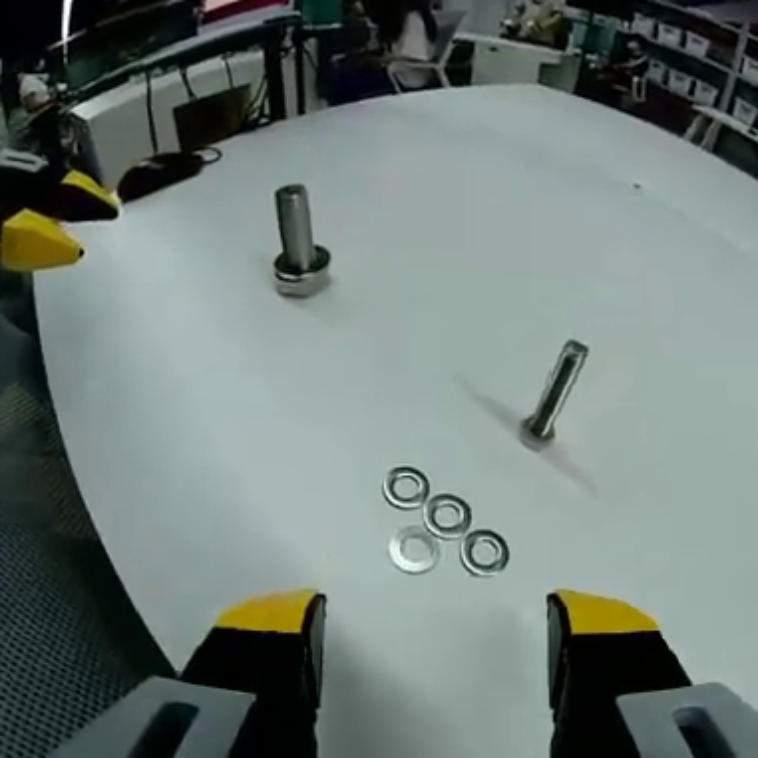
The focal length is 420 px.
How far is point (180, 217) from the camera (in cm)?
32.2
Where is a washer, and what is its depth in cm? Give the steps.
Position in the image: (412, 534)
Endpoints: (396, 532), (431, 567)
Span in pixels = √((431 - 396)² + (567 - 532)²) = 49 px
Actual span ≈ 2.0 cm
Depth = focal length · actual span / span in pixels = 420 · 2.0 / 49 = 17.1 cm
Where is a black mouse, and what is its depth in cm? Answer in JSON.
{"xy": [156, 172], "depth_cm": 35.9}
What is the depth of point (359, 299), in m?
0.247
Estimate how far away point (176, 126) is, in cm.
146.7
